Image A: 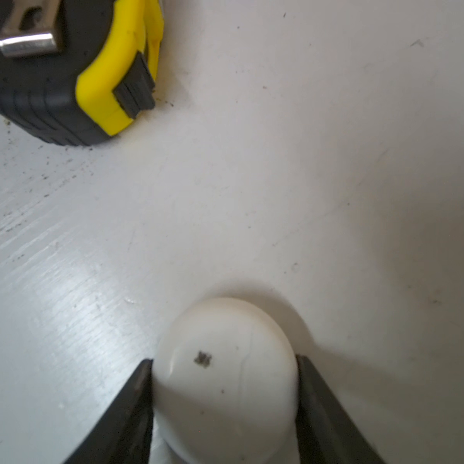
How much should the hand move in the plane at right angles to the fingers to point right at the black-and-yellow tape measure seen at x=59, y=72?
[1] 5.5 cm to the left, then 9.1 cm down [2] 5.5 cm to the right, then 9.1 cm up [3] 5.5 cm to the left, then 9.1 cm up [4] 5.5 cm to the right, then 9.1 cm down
[3]
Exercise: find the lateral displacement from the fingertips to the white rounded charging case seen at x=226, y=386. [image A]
0.2 cm to the right
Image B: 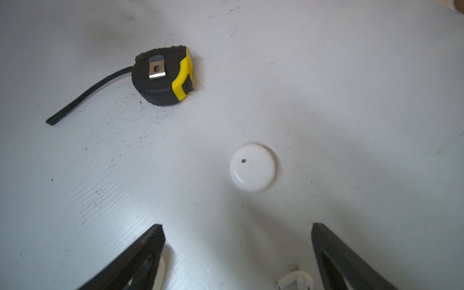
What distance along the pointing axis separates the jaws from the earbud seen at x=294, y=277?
2.1 cm
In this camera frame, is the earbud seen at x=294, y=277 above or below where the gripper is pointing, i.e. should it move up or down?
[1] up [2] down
[2]
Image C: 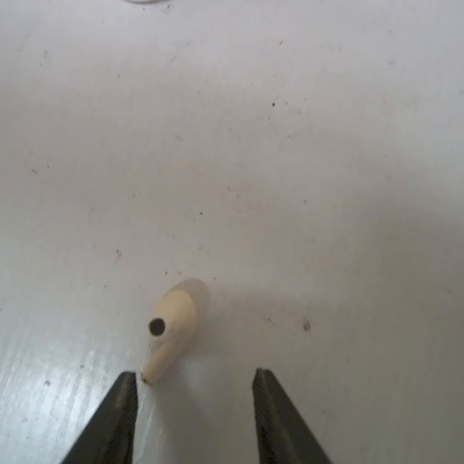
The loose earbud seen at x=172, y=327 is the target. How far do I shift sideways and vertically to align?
0.7 cm to the left, then 0.5 cm up
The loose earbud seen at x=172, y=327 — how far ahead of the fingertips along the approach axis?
1.9 cm
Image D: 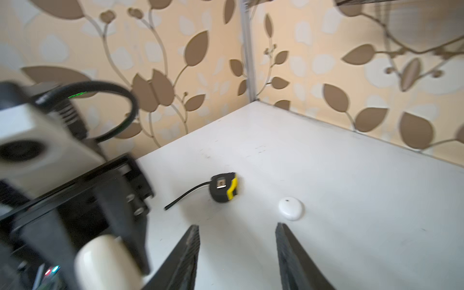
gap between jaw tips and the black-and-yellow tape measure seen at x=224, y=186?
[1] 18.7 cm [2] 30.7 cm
[2]
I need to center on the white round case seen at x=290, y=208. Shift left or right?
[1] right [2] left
[1]
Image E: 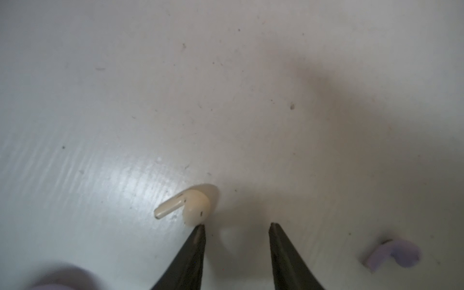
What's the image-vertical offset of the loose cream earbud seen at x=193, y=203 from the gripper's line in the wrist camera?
1.4 cm up
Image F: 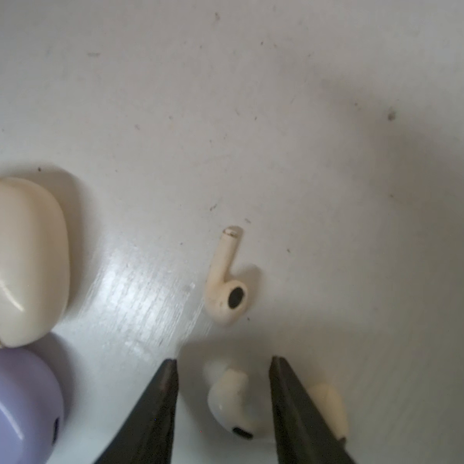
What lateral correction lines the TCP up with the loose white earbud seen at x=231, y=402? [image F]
0.4 cm to the right
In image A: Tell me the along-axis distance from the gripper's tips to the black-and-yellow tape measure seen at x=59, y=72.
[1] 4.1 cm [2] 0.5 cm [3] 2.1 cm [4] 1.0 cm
[1]
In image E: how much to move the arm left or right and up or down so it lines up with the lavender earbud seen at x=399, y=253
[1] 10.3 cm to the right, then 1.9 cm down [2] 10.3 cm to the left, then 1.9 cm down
[1]
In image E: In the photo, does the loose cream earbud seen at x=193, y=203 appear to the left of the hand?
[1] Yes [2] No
[1]
